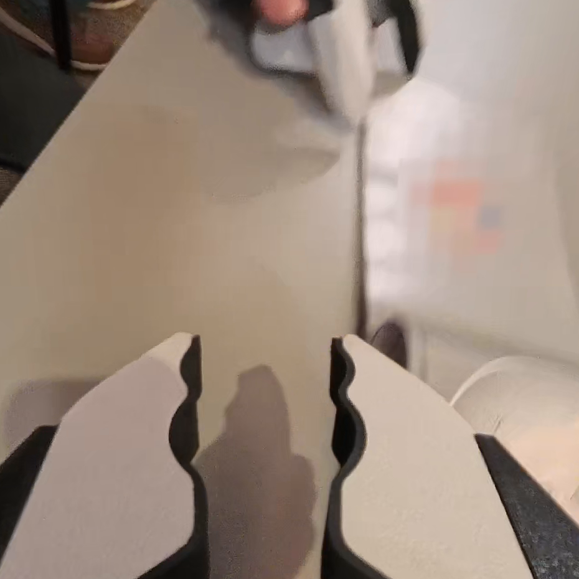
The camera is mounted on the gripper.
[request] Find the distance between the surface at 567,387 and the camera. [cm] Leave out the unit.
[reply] 23.4
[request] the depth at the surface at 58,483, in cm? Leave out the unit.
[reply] 7.5
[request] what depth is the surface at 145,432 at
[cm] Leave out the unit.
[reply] 8.8
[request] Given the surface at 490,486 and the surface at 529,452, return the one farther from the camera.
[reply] surface at 529,452
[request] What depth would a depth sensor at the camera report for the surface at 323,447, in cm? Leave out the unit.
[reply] 20.2
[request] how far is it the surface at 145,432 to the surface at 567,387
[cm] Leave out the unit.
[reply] 21.4
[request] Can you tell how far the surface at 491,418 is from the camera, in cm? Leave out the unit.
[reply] 20.4
